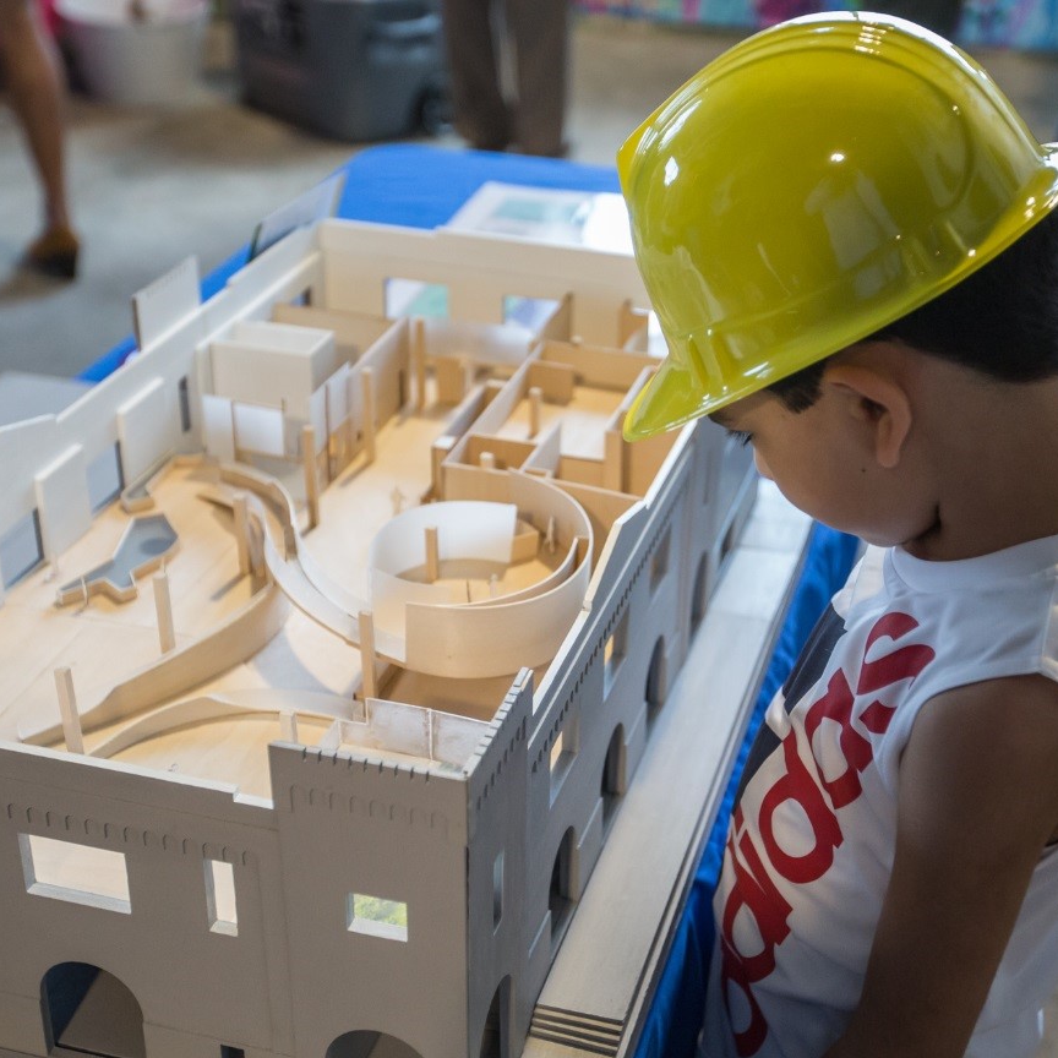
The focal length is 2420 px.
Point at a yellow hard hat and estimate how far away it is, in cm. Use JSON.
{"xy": [817, 198], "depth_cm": 123.9}
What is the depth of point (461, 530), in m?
1.869
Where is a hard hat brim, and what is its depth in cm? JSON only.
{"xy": [816, 345], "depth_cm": 125.6}
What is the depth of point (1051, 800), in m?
1.263
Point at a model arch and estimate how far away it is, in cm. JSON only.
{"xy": [495, 1053], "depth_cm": 151.5}
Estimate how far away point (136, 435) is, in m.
1.990
